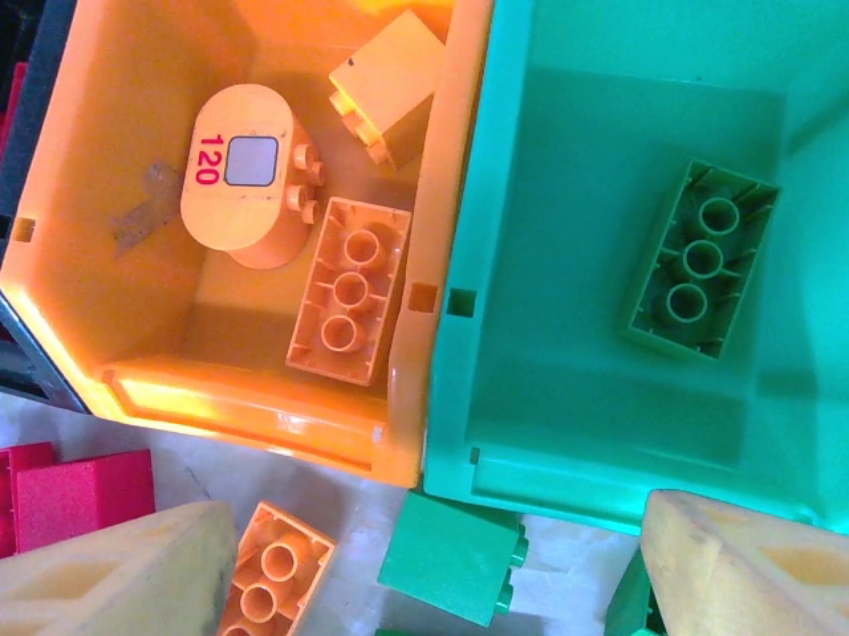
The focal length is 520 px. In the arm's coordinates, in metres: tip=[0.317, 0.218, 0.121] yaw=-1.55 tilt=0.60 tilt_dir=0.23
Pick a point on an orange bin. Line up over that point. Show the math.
Orange bin: at (169, 334)
Spot straight below the gripper: (466, 472)
Gap right in the image ≈ -0.117 m
Gap up in the image ≈ 0.049 m
Image right, in the arm's axes = (cos(yaw), sin(yaw)) = (cos(-1.55), sin(-1.55)) = (0.021, -1.000)
Image up, in the arm's axes = (-sin(yaw), cos(yaw)) = (1.000, 0.021)
Move = gap right × image right + gap up × image up = -0.117 × (0.021, -1.000) + 0.049 × (1.000, 0.021) = (0.047, 0.118) m
Target = tip + move = (0.317, 0.218) + (0.047, 0.118) = (0.364, 0.336) m
Distance to move = √(0.047² + 0.118²) = 0.127 m
Lined up already (within 0.02 m)? 0.127 ≥ 0.02, so no
